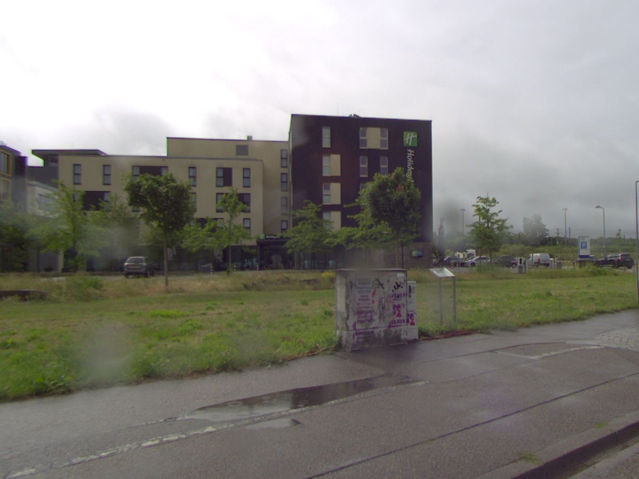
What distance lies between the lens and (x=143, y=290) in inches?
829

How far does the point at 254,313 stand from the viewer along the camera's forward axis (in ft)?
42.2

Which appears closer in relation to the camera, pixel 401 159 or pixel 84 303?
pixel 84 303

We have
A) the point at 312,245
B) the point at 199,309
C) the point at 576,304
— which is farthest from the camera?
the point at 312,245

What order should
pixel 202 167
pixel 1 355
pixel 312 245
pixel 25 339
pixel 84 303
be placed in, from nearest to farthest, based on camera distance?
pixel 1 355
pixel 25 339
pixel 84 303
pixel 312 245
pixel 202 167

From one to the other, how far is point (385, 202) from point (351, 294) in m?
19.7

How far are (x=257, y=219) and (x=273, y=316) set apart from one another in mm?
54359

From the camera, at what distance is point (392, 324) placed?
778cm

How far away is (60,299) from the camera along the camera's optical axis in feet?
60.6

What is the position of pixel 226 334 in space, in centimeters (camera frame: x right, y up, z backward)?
(-153, -153, -897)

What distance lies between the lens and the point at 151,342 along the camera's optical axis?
845 cm

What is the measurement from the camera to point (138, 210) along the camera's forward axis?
71.9 ft

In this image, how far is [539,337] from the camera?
27.3ft

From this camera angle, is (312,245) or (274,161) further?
(274,161)

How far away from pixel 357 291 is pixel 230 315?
6.06 metres

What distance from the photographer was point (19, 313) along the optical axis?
14.6m

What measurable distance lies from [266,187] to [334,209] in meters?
15.2

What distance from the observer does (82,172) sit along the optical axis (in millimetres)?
64698

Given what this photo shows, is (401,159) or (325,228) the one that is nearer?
(325,228)

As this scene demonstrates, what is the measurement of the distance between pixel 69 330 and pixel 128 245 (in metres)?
47.1

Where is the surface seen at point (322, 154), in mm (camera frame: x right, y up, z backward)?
(389, 8856, -57399)

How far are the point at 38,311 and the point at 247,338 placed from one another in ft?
29.2

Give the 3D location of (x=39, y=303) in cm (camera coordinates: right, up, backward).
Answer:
(-877, -196, -1768)
